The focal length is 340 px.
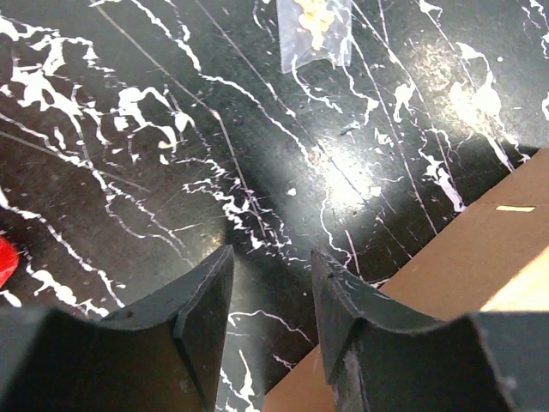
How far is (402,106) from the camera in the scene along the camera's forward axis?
187mm

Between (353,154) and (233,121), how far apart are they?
0.07 meters

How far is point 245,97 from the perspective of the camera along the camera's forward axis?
0.18m

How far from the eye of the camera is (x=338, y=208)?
0.646 ft

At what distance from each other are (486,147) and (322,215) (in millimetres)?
103

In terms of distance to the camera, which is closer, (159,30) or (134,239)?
(159,30)

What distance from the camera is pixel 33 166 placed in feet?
0.62

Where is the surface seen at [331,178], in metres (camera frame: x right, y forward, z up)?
(0.032, 0.194, 0.018)

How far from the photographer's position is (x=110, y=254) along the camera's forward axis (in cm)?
19.9

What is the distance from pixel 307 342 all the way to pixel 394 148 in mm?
130

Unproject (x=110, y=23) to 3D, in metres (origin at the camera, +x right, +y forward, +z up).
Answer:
(-0.088, 0.176, 0.099)

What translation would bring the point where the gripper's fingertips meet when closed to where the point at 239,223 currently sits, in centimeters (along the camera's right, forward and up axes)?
(-1.9, 4.8, 1.1)

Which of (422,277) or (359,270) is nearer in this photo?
(422,277)

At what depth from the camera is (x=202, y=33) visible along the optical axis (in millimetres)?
178

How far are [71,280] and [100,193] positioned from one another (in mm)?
58

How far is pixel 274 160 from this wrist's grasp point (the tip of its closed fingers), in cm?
6.3

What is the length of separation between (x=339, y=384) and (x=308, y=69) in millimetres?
157

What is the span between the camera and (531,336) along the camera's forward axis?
33 millimetres

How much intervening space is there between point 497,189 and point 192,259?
182mm

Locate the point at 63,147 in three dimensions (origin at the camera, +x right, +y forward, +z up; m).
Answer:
(-0.120, 0.187, 0.035)

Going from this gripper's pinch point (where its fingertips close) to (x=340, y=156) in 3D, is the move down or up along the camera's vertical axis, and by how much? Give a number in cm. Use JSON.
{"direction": "up", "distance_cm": 4.9}

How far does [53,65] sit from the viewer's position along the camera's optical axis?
180mm

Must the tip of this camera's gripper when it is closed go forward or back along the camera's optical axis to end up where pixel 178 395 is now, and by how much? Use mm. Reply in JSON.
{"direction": "back", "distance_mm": 80}

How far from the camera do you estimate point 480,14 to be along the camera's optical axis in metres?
0.18
